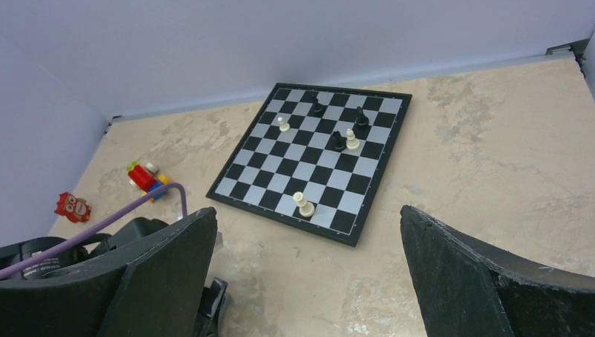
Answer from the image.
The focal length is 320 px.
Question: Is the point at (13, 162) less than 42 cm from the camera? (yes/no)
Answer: No.

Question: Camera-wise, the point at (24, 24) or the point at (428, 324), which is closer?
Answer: The point at (428, 324).

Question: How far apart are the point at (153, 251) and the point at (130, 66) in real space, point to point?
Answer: 83.0 cm.

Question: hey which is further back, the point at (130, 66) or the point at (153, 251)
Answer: The point at (130, 66).

